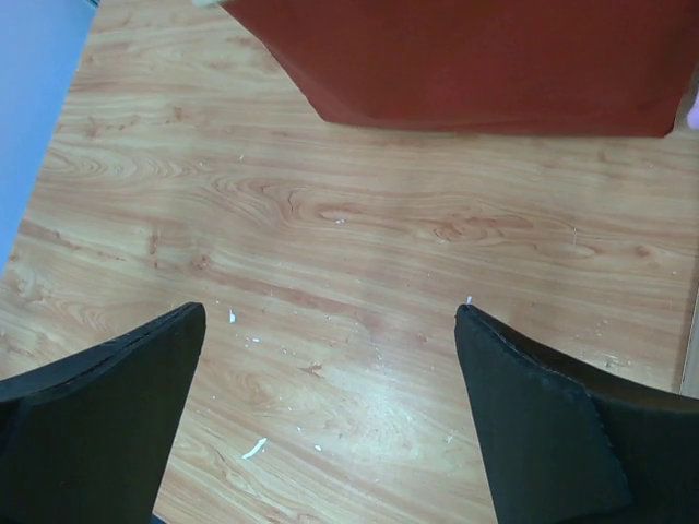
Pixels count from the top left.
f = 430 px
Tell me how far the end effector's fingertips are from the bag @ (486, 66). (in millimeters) Around 214 millimeters.
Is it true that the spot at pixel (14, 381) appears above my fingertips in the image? No.
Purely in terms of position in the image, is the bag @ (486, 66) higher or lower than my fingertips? Higher.
